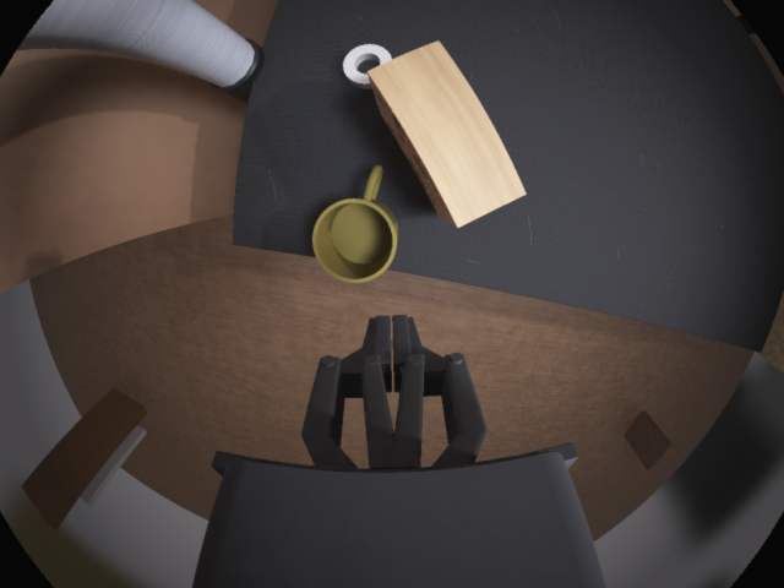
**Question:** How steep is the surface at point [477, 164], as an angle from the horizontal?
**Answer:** 0 deg

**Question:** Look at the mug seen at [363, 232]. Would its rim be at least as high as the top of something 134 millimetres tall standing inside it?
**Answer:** no

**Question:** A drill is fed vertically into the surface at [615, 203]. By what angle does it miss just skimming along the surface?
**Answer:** 90 deg

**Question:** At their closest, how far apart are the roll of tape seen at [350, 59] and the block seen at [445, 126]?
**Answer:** 35 millimetres

